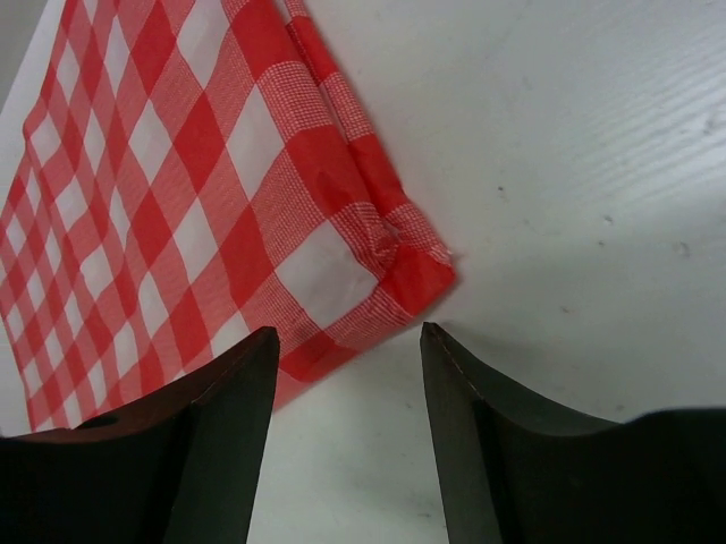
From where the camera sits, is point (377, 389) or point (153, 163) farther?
point (153, 163)

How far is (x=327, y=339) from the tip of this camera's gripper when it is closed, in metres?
0.019

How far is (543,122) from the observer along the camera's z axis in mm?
128

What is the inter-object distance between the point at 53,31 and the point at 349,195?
1.023 ft

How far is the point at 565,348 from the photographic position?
0.132m

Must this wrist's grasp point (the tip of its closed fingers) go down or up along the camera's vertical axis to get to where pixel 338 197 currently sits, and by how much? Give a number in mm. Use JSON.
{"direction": "up", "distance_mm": 45}

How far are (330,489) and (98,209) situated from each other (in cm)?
23.1

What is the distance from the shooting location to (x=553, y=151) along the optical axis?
0.128m

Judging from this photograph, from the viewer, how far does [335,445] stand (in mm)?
195

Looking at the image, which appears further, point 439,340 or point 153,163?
point 153,163

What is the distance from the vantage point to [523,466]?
0.182 ft

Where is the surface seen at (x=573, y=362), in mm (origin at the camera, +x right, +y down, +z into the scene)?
(61, 26, 131)

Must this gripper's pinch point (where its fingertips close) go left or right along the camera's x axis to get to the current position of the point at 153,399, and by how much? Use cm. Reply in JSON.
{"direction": "left", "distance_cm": 3.6}

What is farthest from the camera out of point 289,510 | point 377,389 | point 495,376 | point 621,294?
point 289,510

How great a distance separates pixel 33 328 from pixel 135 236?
0.244m

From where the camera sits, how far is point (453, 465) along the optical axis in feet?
0.329

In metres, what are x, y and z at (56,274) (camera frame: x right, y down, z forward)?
(-0.252, 0.000, 0.362)

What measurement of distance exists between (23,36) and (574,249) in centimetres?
44.0

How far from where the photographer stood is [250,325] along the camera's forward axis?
191 mm

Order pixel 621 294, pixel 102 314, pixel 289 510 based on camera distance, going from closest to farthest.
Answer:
pixel 621 294, pixel 289 510, pixel 102 314

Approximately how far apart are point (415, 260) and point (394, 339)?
35mm

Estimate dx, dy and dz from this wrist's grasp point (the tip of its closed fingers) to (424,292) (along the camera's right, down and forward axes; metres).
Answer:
(0.025, -0.013, 0.001)

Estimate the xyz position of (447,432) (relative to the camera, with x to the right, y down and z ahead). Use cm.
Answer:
(2.0, 3.8, 10.7)

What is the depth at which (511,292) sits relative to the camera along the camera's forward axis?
14.0 centimetres

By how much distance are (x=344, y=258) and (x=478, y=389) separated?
0.075 metres

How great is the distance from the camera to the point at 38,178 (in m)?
0.359

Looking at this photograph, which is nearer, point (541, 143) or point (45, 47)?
point (541, 143)
